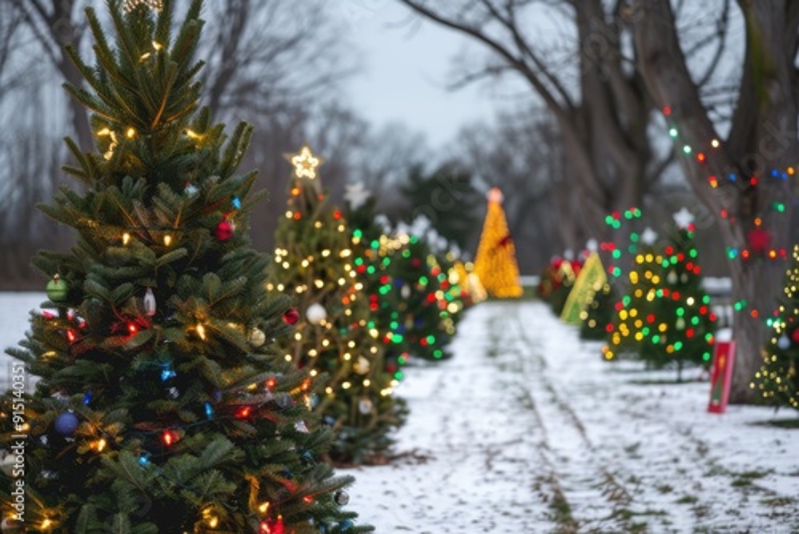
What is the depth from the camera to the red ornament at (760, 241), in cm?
1552.3
